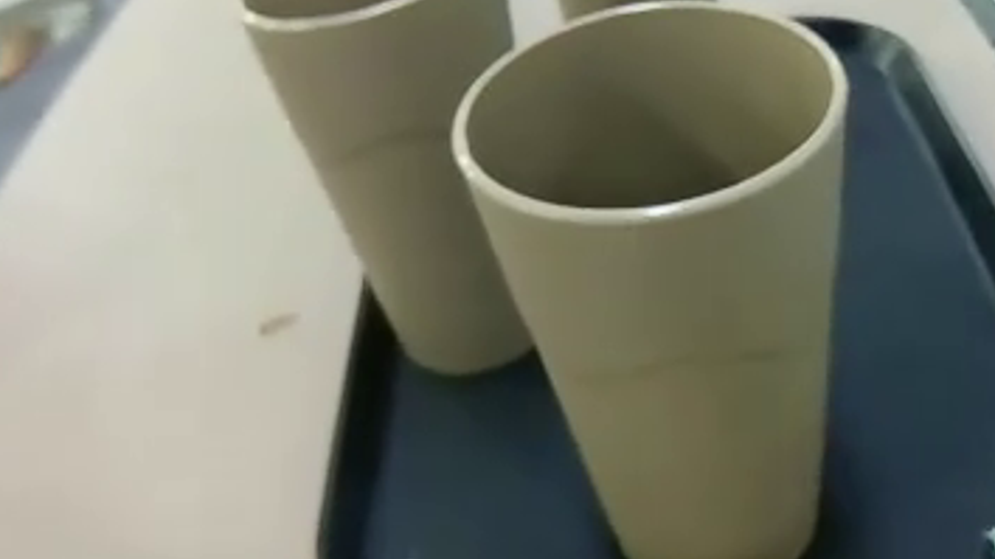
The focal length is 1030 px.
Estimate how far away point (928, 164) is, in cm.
44.2
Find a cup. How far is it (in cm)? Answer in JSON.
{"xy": [653, 153], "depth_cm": 27.4}
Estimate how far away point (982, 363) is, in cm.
35.2
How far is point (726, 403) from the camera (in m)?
0.228
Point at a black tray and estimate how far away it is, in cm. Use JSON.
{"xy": [971, 419], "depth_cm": 33.4}
